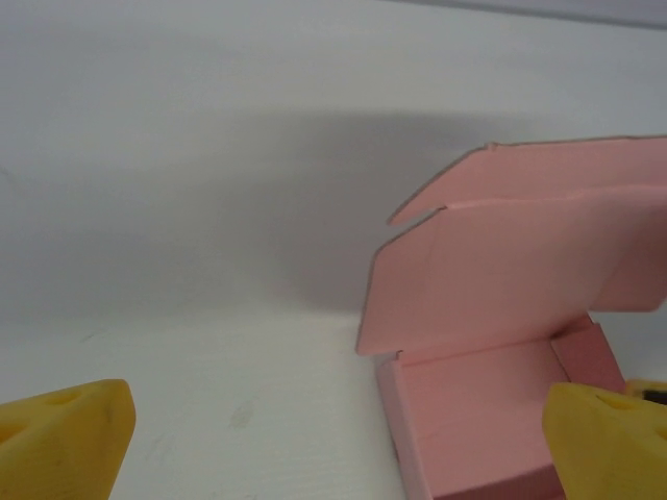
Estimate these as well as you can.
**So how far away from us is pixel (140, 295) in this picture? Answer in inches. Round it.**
10 inches

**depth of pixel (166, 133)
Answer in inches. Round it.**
12 inches

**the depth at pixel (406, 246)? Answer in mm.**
175 millimeters

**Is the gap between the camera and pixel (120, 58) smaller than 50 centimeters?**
yes

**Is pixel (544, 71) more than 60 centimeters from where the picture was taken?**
no

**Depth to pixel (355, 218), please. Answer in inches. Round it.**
12 inches

